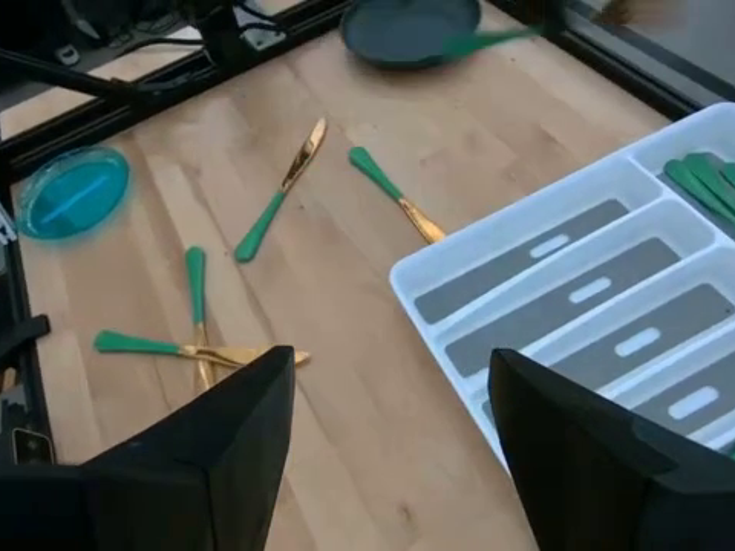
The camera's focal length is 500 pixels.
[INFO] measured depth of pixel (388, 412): 43.2 centimeters
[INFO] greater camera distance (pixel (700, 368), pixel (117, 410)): pixel (117, 410)
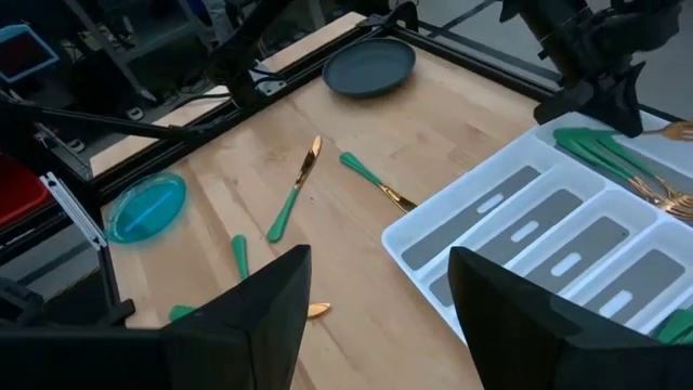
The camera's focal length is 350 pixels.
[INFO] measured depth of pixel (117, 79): 270.5 centimeters
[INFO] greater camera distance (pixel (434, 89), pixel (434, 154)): pixel (434, 89)
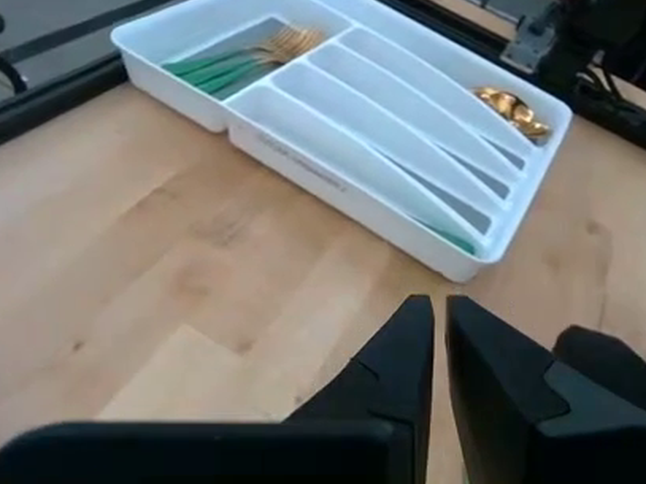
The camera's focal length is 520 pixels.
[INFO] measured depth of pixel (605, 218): 52.5 centimeters
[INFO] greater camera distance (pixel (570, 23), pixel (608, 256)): pixel (570, 23)
